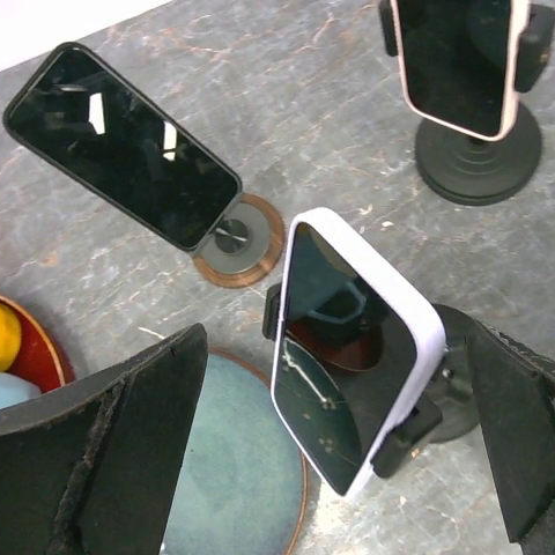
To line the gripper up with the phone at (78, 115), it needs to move seven inches left.
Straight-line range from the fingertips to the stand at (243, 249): eleven inches.
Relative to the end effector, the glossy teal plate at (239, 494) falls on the left.
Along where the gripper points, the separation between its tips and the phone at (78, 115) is seven inches.
